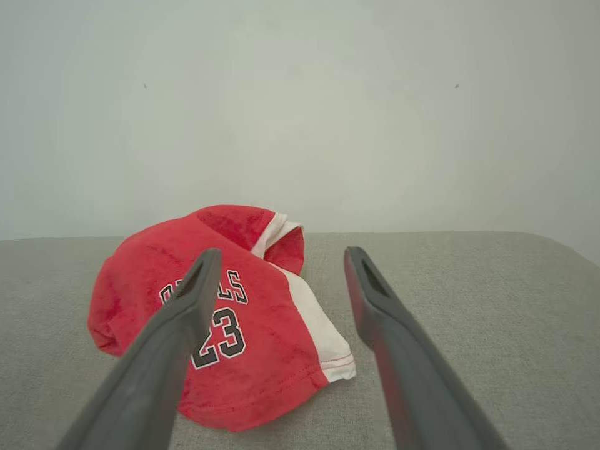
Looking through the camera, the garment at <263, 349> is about 20 cm away.
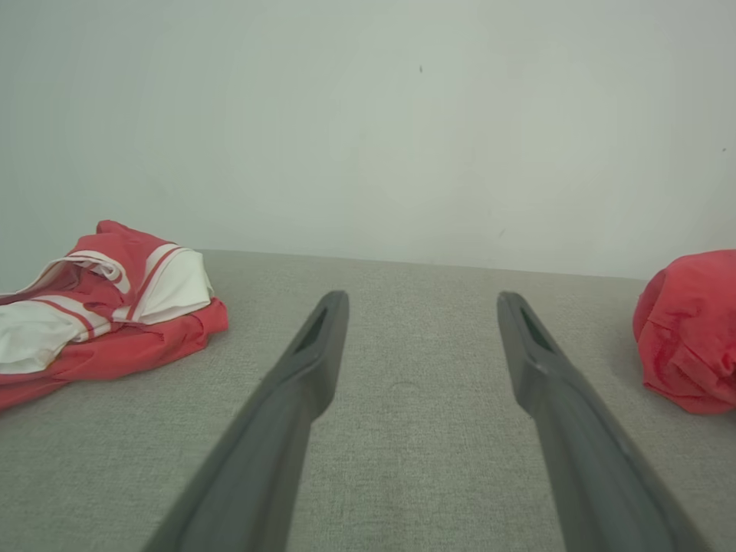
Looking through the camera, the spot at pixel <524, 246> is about 67 cm away.
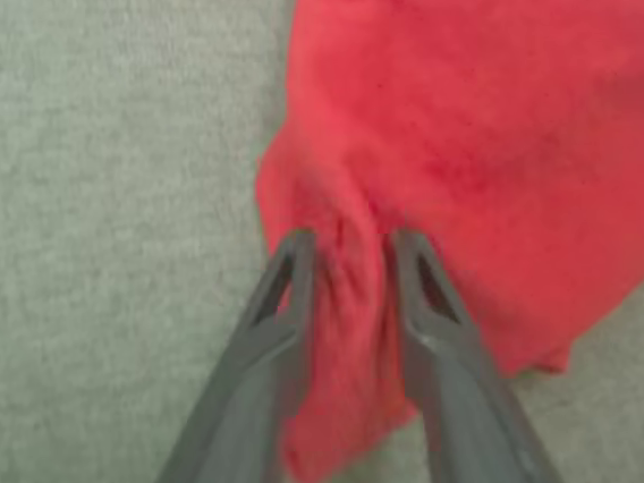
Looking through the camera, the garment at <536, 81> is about 12 cm away.
